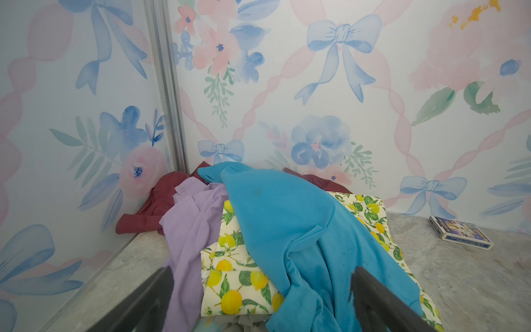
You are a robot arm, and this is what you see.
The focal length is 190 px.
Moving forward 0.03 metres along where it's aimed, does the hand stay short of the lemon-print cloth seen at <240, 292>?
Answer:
yes
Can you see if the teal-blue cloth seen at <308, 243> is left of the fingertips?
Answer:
no
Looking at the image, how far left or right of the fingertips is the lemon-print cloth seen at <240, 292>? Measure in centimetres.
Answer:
2.1 centimetres to the left, approximately.
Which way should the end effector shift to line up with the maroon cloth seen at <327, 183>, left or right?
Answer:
The answer is right.
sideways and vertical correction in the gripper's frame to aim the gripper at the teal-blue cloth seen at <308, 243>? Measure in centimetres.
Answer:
It's 6.0 centimetres to the right and 8.9 centimetres down.
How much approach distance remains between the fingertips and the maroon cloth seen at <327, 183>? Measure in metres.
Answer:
Close to 0.340 metres.
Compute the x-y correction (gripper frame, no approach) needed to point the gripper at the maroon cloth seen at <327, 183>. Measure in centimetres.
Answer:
In the gripper's own frame, pointing the fingers straight at the maroon cloth seen at <327, 183> calls for a shift of 17.1 centimetres to the right and 14.9 centimetres down.
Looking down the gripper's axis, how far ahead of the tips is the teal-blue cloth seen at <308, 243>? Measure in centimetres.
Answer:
10.4 centimetres or so.
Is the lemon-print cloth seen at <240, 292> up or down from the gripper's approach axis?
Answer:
Shift down.
